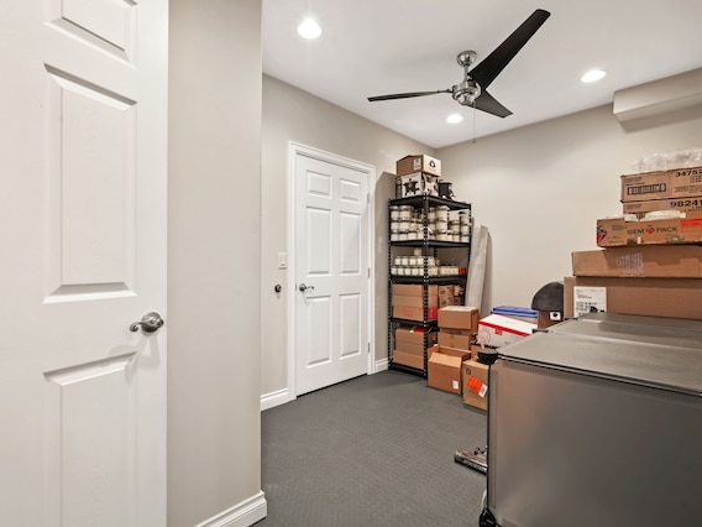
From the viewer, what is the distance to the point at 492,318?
10.7 feet

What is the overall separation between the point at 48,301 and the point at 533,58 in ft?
10.8

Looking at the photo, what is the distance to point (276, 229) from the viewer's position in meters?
2.90

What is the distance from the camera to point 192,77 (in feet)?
4.52

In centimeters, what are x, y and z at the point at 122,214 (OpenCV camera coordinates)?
(-72, -15, 106)

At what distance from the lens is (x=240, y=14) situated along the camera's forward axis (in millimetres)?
1553

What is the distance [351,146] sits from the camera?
3.56 meters

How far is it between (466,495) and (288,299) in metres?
1.87

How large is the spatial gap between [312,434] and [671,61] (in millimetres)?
3908

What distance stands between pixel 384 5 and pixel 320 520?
112 inches

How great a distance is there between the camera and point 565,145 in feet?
12.1

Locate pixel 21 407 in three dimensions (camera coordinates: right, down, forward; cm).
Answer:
(-83, 36, 83)

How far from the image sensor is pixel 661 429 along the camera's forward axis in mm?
721

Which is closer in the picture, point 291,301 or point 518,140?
point 291,301

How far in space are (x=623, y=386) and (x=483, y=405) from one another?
2.28 metres

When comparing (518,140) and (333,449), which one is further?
(518,140)

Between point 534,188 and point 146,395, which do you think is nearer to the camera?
point 146,395

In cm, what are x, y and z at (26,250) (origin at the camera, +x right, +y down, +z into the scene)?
(-83, -3, 84)

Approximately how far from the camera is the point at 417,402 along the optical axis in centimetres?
299

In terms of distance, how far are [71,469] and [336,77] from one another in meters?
3.00

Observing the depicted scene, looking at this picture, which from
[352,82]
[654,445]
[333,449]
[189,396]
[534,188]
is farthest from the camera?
[534,188]

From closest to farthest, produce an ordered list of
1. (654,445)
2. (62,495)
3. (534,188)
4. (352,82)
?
(654,445), (62,495), (352,82), (534,188)

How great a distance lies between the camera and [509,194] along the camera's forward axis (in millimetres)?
4062
